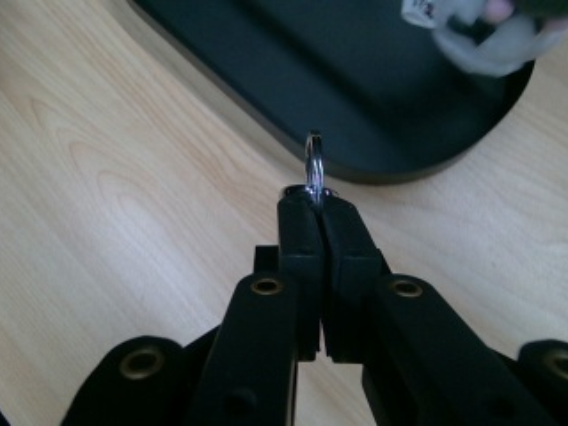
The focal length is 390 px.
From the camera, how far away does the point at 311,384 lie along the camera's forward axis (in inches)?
8.16

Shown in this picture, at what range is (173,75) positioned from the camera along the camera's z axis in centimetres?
25.0

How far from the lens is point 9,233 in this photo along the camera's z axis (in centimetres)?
24.2

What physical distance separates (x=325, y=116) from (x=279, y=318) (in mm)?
186

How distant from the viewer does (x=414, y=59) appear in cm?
23.2

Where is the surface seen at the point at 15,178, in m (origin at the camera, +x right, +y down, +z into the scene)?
(-0.175, -0.023, 0.249)

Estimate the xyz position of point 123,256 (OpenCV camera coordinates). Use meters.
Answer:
(-0.097, 0.026, 0.231)

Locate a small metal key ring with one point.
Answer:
(311, 164)

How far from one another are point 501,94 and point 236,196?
0.539ft

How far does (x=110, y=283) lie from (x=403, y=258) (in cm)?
17.1

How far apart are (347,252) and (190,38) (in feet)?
0.737

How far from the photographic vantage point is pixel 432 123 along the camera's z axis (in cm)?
22.4

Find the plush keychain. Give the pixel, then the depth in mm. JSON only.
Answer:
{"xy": [481, 36], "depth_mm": 173}

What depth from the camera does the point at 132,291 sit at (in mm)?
227

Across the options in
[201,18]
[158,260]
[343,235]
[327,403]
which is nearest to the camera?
[343,235]

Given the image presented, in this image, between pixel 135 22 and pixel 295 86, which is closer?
pixel 295 86

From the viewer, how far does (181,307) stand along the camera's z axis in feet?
0.728

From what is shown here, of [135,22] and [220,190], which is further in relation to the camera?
[135,22]

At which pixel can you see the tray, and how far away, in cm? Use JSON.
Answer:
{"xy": [332, 80], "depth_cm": 23.6}

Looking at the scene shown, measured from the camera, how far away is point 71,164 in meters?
0.246
